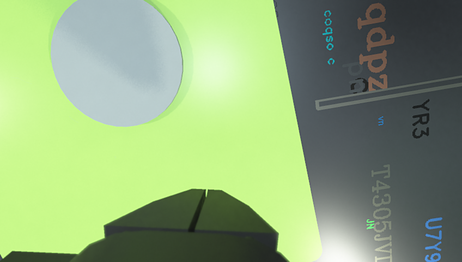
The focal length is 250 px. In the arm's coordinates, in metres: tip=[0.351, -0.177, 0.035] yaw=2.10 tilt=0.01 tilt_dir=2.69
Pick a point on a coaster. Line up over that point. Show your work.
Coaster: at (116, 60)
Where the gripper would land: (213, 163)
Gap right in the image: about -0.064 m
Gap up in the image: about 0.070 m
Image right, in the arm's axes = (cos(yaw), sin(yaw)) = (cos(2.10), sin(2.10)) = (-0.505, 0.863)
Image up, in the arm's axes = (-sin(yaw), cos(yaw)) = (-0.863, -0.505)
Move = gap right * image right + gap up * image up = -0.064 * (-0.505, 0.863) + 0.070 * (-0.863, -0.505) = (-0.028, -0.091) m
New position = tip + move = (0.351, -0.177) + (-0.028, -0.091) = (0.323, -0.268) m
Distance to move = sqrt((-0.028)^2 + (-0.091)^2) = 0.095 m
Already lined up (within 0.02 m)? 0.095 >= 0.02, so no
